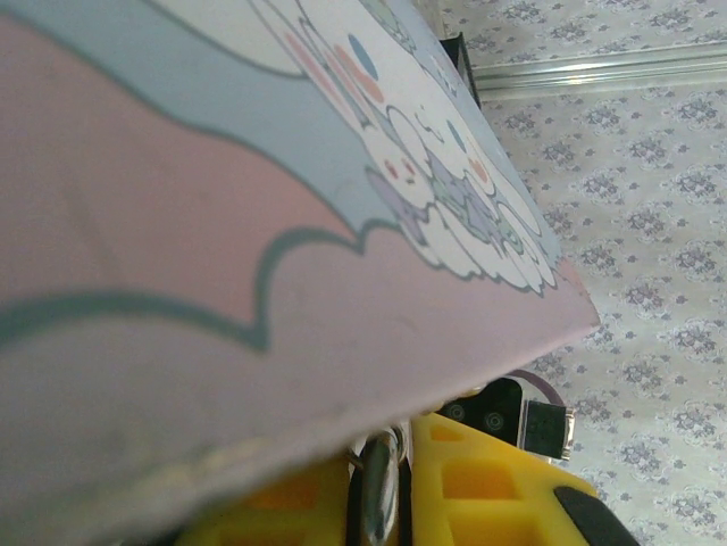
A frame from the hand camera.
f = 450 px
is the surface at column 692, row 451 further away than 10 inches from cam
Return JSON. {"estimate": true}
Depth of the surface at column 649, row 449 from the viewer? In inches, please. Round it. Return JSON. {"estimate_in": 25}
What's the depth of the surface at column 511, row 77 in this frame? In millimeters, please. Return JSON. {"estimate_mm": 763}
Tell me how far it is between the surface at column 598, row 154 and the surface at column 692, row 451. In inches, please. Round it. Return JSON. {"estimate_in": 18}
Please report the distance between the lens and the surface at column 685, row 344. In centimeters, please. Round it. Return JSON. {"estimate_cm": 64}
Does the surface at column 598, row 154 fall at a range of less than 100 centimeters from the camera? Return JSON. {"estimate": true}
